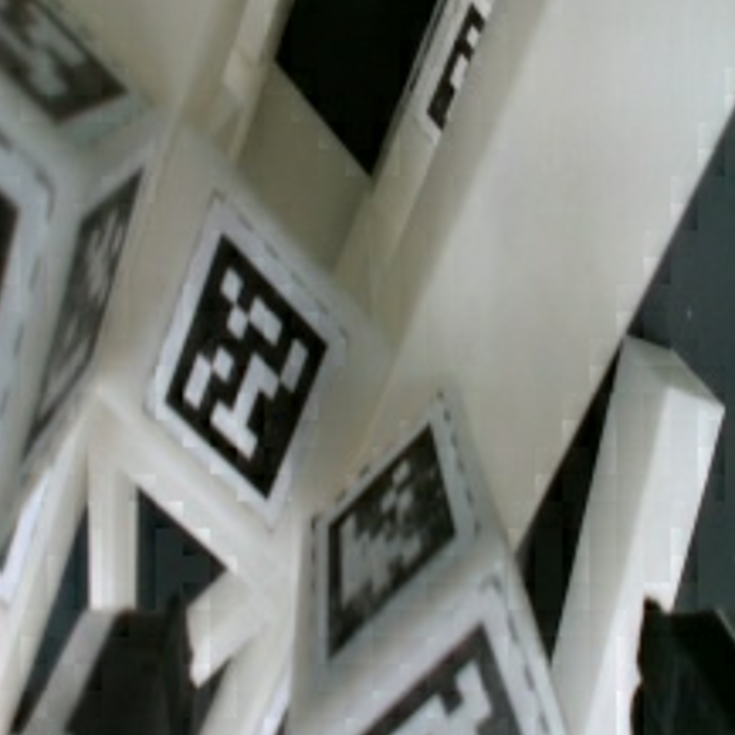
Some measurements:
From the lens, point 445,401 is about 3.3 in away.
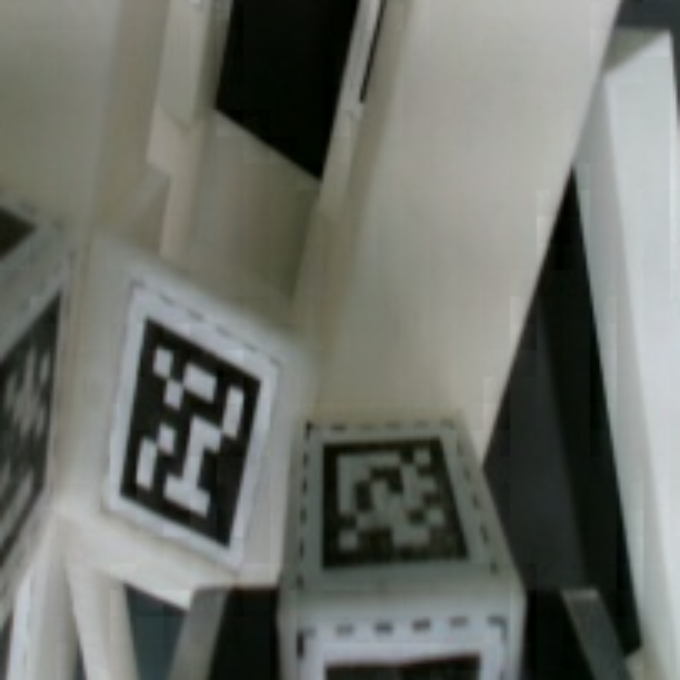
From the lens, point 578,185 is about 7.6 in away.
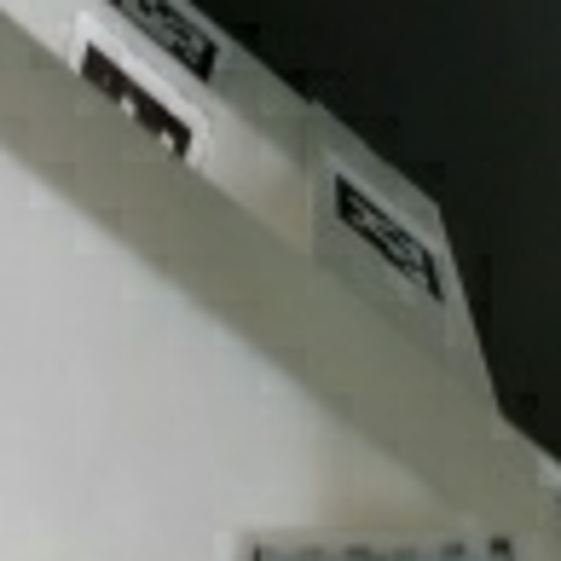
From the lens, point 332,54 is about 7.5 in away.
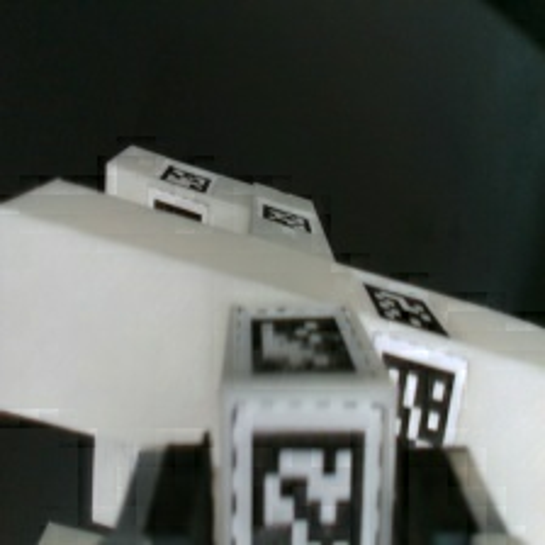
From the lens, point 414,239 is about 7.7 in away.
